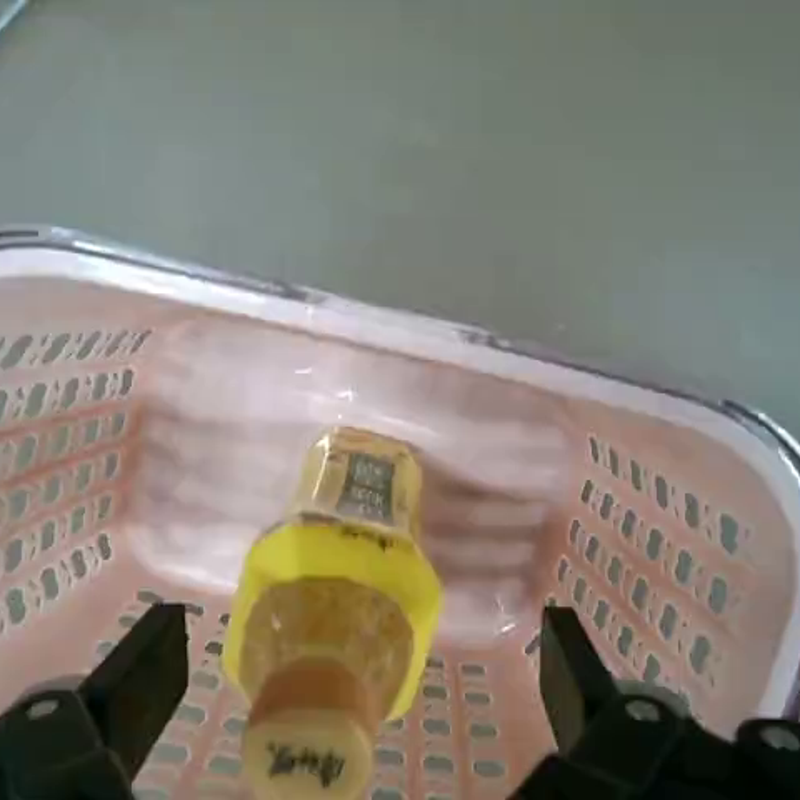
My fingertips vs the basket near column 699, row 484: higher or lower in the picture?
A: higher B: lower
B: lower
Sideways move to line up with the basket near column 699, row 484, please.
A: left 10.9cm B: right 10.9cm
B: right 10.9cm
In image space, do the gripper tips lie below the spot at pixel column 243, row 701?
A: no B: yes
A: no
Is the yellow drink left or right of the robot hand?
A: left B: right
A: left
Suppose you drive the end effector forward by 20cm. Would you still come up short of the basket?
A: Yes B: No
B: No
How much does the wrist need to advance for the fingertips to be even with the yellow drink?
1.4cm
